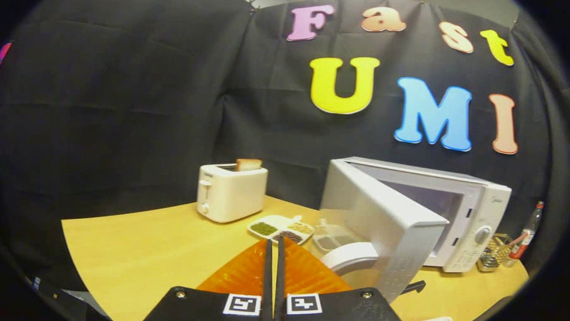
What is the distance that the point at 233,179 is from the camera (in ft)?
1.74

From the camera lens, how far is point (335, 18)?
855 millimetres

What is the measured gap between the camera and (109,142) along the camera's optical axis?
599mm

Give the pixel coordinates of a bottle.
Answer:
(532,227)

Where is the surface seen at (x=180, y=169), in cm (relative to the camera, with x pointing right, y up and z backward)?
(-49.6, -4.8, -90.3)

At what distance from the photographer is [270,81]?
970 mm

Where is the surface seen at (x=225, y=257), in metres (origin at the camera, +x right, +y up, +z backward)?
(-0.116, -0.220, -0.354)

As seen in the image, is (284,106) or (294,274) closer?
(294,274)

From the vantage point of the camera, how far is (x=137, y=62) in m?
0.61

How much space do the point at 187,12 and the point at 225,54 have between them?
0.37 meters

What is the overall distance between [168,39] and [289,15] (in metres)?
0.74

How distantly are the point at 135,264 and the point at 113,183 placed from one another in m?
0.58

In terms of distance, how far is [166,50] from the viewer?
704 millimetres

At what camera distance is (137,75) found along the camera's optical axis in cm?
63.2

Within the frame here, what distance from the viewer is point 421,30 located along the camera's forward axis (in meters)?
0.64

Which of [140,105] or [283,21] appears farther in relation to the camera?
[283,21]

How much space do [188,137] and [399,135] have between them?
924 mm
